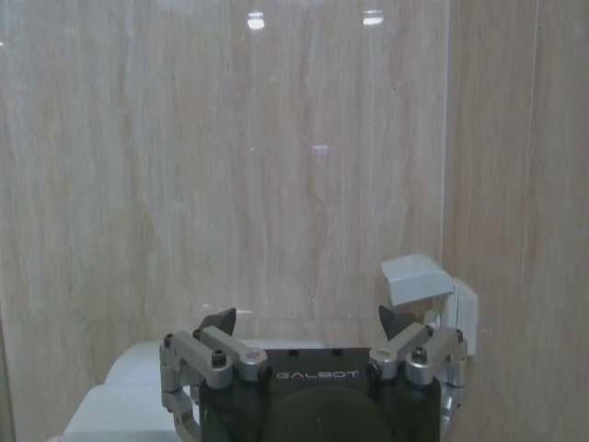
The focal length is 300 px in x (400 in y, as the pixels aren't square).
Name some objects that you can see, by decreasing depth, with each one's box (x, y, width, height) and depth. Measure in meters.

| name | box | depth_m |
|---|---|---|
| white toilet paper holder | [381, 254, 98, 102] | 0.533 |
| white toilet | [61, 340, 264, 102] | 0.454 |

